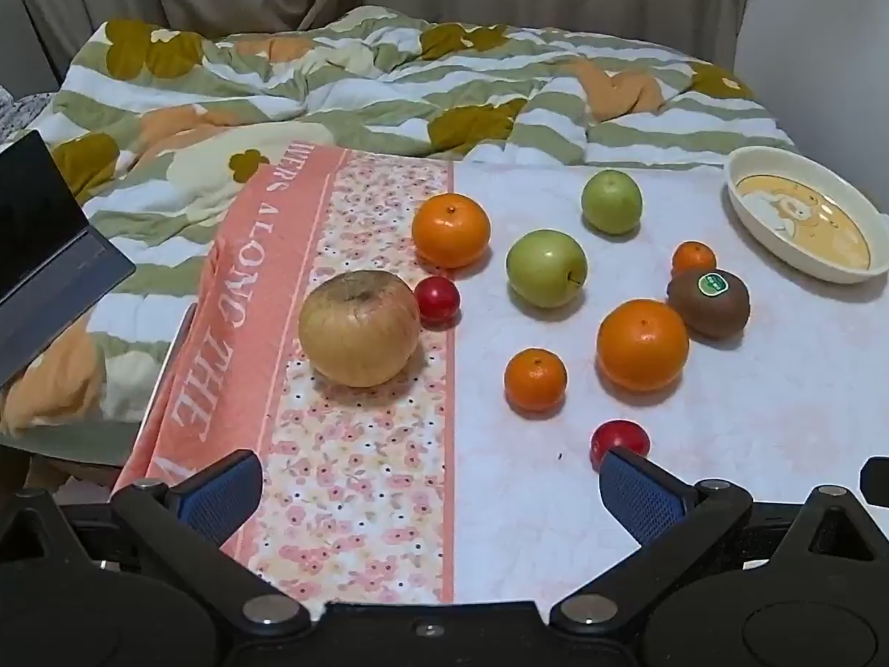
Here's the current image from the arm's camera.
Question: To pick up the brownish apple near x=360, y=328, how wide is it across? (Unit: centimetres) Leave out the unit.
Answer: 7.2

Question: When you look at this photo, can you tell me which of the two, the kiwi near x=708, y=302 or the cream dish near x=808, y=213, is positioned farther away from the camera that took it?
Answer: cream dish

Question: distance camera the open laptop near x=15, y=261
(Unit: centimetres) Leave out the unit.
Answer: 69.6

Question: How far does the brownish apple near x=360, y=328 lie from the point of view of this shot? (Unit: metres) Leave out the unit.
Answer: 0.295

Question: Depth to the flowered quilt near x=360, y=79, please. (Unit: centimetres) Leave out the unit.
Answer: 96.4

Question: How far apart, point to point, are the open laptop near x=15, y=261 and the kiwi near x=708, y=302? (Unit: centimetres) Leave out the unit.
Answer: 95.7

